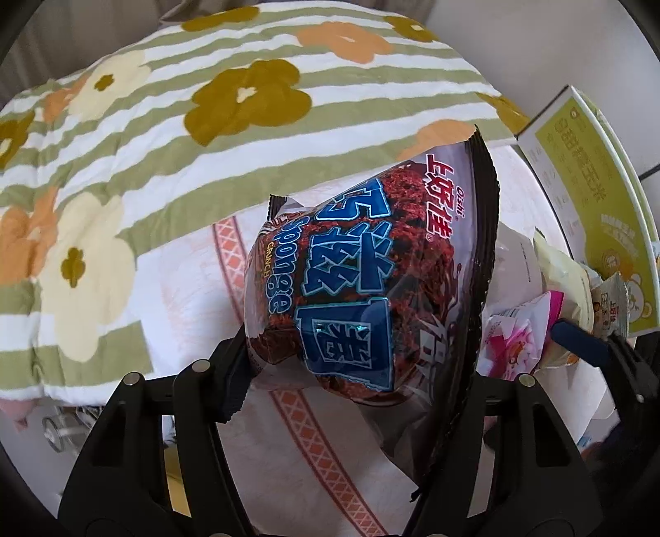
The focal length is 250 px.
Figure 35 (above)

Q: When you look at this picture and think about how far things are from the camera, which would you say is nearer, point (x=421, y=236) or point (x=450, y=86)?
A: Point (x=421, y=236).
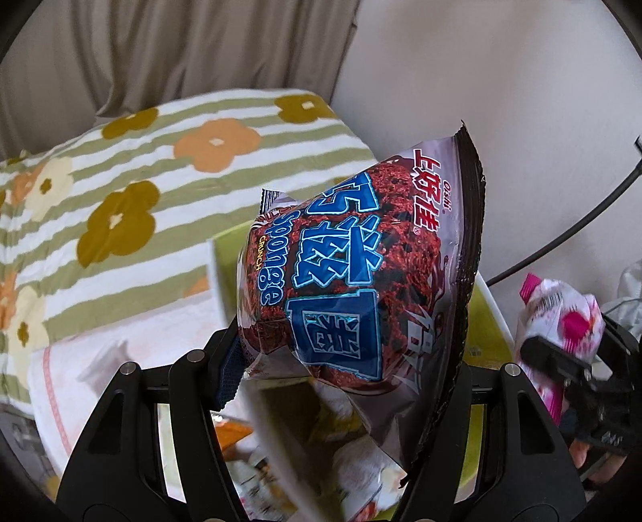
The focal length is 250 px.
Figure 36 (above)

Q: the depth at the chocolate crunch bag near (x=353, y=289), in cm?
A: Approximately 6.1 cm.
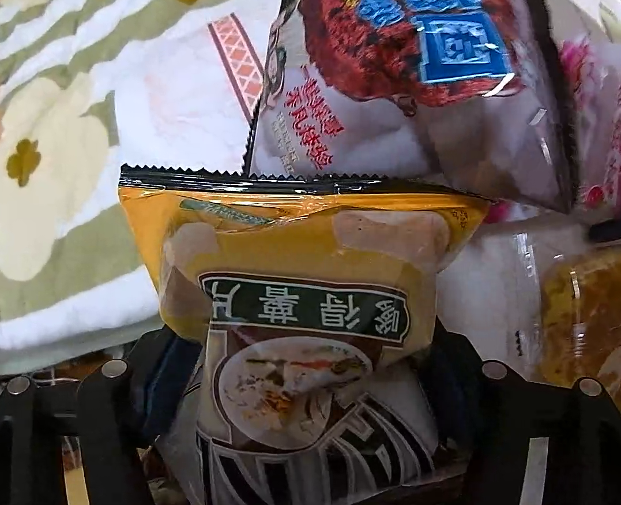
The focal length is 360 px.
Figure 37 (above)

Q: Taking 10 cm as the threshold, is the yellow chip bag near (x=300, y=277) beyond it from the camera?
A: No.
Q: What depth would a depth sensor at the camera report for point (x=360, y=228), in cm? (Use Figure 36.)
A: Approximately 6.9 cm.
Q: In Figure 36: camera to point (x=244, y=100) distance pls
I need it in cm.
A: Approximately 86.3 cm.
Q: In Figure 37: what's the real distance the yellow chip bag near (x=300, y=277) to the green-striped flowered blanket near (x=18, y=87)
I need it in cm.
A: Approximately 59.4 cm.
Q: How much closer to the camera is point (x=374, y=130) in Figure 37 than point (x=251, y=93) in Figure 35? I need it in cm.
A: 33.1 cm.
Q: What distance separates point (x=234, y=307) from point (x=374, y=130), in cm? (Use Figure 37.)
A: Approximately 6.0 cm.
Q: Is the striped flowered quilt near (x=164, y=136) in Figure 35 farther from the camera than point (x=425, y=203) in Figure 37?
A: Yes.
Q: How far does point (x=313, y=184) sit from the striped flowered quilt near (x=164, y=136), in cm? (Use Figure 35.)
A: Approximately 29.6 cm.
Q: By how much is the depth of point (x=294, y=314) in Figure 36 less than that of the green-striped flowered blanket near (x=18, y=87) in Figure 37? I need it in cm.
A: 29.6 cm.
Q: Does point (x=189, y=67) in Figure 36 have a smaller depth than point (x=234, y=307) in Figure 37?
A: No.
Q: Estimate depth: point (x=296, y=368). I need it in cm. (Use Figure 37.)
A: Approximately 7.1 cm.
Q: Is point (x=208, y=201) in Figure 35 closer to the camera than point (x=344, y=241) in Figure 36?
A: No.
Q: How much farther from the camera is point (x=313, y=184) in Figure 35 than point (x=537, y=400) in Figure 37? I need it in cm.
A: 30.5 cm.
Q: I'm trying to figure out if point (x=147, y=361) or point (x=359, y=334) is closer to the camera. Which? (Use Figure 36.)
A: Point (x=359, y=334).
